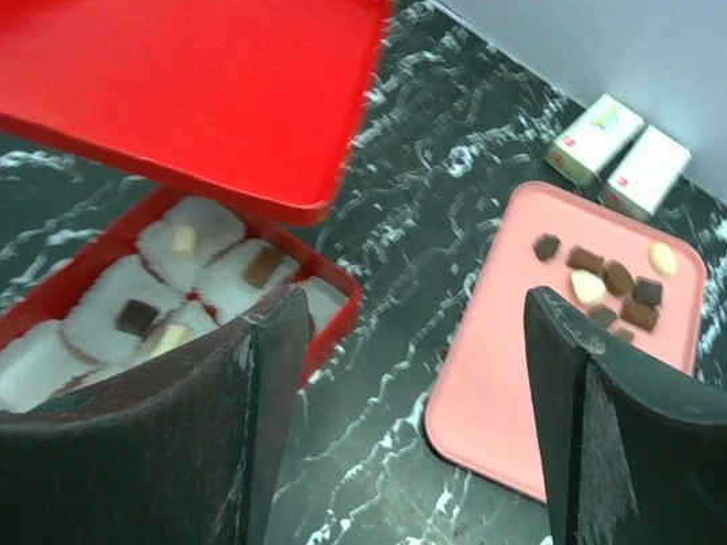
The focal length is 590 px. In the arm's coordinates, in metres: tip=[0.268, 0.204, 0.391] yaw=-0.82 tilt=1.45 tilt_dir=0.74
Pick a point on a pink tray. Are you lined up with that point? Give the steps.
Pink tray: at (479, 414)
Spot straight below the gripper: (361, 509)
Gap right in the picture ≈ 0.098 m
Gap up in the picture ≈ 0.077 m
Picture right, in the arm's axes = (cos(yaw), sin(yaw)) = (cos(-0.82), sin(-0.82)) = (0.682, -0.731)
Picture up, in the arm's axes = (-sin(yaw), cos(yaw)) = (0.731, 0.682)
Move = gap right · picture right + gap up · picture up = 0.098 · (0.682, -0.731) + 0.077 · (0.731, 0.682) = (0.123, -0.019) m
Goal = tip + move = (0.268, 0.204) + (0.123, -0.019) = (0.391, 0.185) m
Length of the move = √(0.123² + (-0.019)²) = 0.124 m
Lined up (within 0.02 m)? 0.124 ≥ 0.02, so no
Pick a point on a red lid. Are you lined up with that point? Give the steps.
Red lid: at (186, 72)
Spot straight below the gripper: (361, 509)
Gap right in the picture ≈ -0.103 m
Gap up in the picture ≈ 0.148 m
Picture right, in the arm's axes = (cos(yaw), sin(yaw)) = (cos(-0.82), sin(-0.82)) = (0.682, -0.731)
Picture up, in the arm's axes = (-sin(yaw), cos(yaw)) = (0.731, 0.682)
Move = gap right · picture right + gap up · picture up = -0.103 · (0.682, -0.731) + 0.148 · (0.731, 0.682) = (0.038, 0.176) m
Goal = tip + move = (0.268, 0.204) + (0.038, 0.176) = (0.306, 0.380) m
Length of the move = √(0.038² + 0.176²) = 0.180 m
Lined up (within 0.02 m)? 0.180 ≥ 0.02, so no
